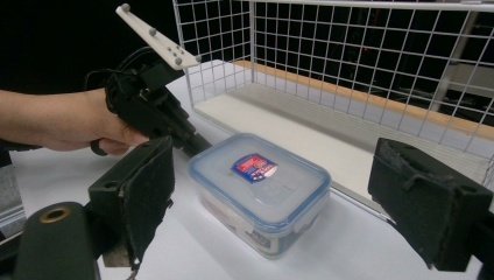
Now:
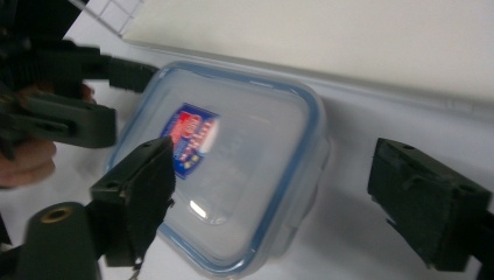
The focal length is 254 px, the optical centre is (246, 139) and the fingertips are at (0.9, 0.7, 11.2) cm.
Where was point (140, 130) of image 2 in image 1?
[220, 155]
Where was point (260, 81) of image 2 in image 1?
[301, 160]
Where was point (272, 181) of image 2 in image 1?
[302, 198]
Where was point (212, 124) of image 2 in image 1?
[273, 166]
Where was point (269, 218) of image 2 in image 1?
[298, 212]
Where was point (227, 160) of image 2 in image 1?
[280, 183]
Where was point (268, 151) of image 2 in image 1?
[302, 187]
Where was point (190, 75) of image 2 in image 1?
[261, 142]
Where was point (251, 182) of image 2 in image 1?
[291, 195]
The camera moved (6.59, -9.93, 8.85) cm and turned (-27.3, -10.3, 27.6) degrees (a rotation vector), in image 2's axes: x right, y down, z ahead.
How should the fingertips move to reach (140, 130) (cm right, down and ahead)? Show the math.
Same point in image 1: (220, 155)
Lens distortion: small
Without the rotation = (220, 155) rotated by (27.3, 10.3, -27.6) degrees = (245, 32)
Parallax in x = 245 - 140 = 105 px
Pixels from centre = 245 - 246 = -1 px
Depth = (focal length * move right - pixels from centre * move ahead) / parallax = (254 * 6.59 - (-1) * 8.85) / 105 = (1673.86 - (-8.85)) / 105 = 1682.71 / 105 = 16.0 cm
Right of the camera = (x - centre x) * depth / focal length = (140 - 246) * 16.0 / 254 = -6.7 cm
Down from the camera = (y - centre y) * depth / focal length = (130 - 139) * 16.0 / 254 = -0.6 cm
From the fingertips = (right, down, depth) - fingertips = (-6.7, -0.6, 16.0) - (0.9, 0.7, 11.2) = (-7.6, -1.3, 4.8) cm
If I closed now, would that point be between the fingertips? no
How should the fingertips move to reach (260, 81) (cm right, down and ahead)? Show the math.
Same point in image 1: (301, 160)
Lens distortion: small
Without the rotation = (301, 160) rotated by (27.3, 10.3, -27.6) degrees = (331, -11)
Parallax in y = -11 - 81 = -92 px
Pixels from centre = -11 - 139 = -150 px
Depth = (focal length * move down - pixels from centre * move ahead) / parallax = (254 * (-9.93) - (-150) * 8.85) / (-92) = (-2522.22 - (-1327.5)) / (-92) = -1194.72 / (-92) = 13.0 cm
Right of the camera = (x - centre x) * depth / focal length = (260 - 246) * 13.0 / 254 = 0.7 cm
Down from the camera = (y - centre y) * depth / focal length = (81 - 139) * 13.0 / 254 = -3.0 cm
From the fingertips = (right, down, depth) - fingertips = (0.7, -3.0, 13.0) - (0.9, 0.7, 11.2) = (-0.2, -3.7, 1.8) cm
If I closed now, would that point be between the fingertips? no
